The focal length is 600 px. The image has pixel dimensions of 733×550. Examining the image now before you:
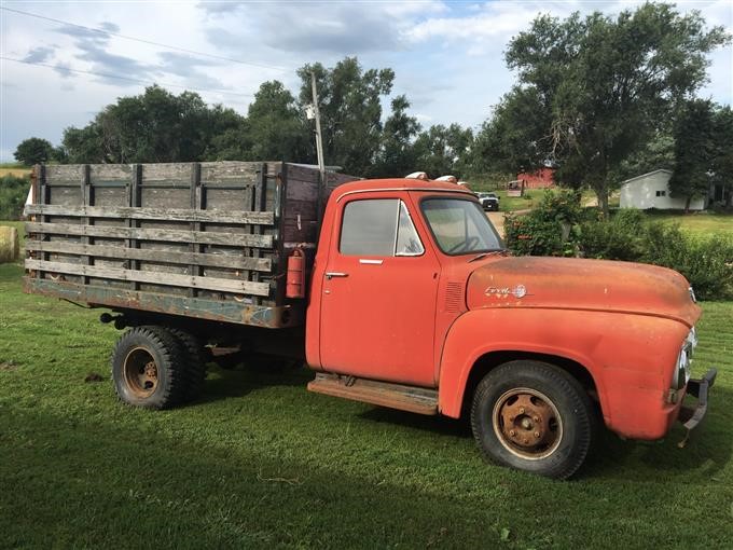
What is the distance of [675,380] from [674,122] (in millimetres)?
45382

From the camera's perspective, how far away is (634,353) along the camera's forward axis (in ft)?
12.1

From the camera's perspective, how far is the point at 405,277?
15.0 feet

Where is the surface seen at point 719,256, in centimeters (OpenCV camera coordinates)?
(749, -40, 1275)

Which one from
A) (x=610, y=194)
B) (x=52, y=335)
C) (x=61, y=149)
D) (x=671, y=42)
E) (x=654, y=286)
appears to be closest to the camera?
(x=654, y=286)

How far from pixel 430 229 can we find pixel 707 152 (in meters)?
50.2

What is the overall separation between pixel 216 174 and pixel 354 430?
2493mm

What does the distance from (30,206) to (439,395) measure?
460 cm

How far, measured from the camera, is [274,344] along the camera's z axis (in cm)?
573

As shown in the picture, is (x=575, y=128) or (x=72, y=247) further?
(x=575, y=128)

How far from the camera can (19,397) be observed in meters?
5.76

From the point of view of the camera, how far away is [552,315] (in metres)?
3.97

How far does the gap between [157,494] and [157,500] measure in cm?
10

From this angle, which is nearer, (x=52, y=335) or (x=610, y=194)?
(x=52, y=335)

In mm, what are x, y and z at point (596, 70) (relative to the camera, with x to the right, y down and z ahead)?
(15242, -13529, 39781)

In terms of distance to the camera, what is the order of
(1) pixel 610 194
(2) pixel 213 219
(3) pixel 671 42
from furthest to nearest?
(1) pixel 610 194 → (3) pixel 671 42 → (2) pixel 213 219

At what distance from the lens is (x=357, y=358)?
15.8ft

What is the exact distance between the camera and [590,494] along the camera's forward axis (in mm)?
3951

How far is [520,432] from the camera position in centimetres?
421

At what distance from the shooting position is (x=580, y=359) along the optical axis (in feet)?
12.6

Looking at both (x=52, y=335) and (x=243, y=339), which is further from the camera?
(x=52, y=335)

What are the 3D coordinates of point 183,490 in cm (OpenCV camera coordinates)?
(-119, 140, 392)

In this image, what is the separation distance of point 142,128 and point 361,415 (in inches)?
2644
